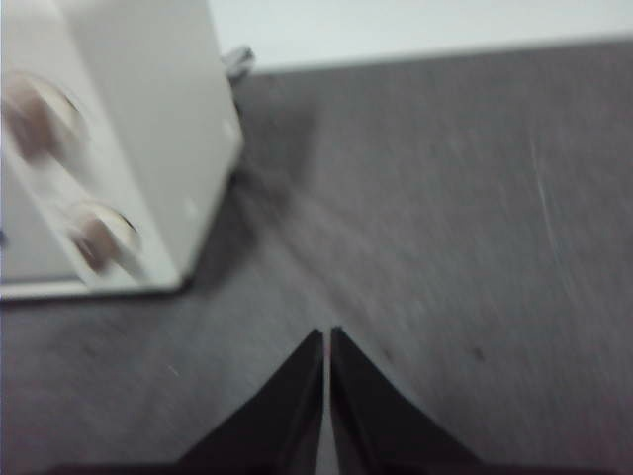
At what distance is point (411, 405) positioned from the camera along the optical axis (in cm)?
8.2

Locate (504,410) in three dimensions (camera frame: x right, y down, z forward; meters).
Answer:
(0.092, 0.089, 0.230)

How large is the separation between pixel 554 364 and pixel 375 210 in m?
0.177

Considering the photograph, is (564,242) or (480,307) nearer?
(480,307)

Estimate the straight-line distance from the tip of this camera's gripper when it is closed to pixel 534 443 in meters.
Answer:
0.153

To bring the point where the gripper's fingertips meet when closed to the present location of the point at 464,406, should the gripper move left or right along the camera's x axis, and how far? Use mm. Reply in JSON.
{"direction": "right", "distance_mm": 72}

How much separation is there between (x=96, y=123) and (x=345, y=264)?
183mm

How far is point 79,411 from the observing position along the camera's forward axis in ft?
0.838

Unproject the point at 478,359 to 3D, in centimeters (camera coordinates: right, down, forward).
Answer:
(8.7, 7.0, 25.4)

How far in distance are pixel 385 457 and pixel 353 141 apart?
1.392ft

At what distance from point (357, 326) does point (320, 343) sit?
175 millimetres

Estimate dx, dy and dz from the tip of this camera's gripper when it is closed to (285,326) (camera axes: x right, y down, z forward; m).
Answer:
(-0.026, 0.028, 0.164)

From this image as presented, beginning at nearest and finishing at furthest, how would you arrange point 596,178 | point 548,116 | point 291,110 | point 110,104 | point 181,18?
point 110,104 < point 181,18 < point 596,178 < point 548,116 < point 291,110

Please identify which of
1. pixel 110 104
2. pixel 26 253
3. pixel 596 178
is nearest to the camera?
pixel 110 104

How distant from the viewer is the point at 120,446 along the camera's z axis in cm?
23.7

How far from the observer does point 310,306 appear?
0.299 m

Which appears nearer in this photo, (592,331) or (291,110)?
(592,331)

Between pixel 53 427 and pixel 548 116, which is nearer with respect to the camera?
pixel 53 427

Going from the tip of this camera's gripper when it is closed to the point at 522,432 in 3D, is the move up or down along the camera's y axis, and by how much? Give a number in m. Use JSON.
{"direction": "down", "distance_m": 0.067}

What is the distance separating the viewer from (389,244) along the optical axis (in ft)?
1.109

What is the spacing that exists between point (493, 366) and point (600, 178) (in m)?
0.218

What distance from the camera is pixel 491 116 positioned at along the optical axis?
47.6 centimetres

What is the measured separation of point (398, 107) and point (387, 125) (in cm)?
4.5

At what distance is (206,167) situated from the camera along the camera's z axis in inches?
13.38

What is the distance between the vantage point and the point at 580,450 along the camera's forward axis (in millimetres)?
211

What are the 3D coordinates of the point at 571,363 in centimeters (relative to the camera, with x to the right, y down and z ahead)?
(13.6, 7.0, 24.7)

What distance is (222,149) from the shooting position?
379mm
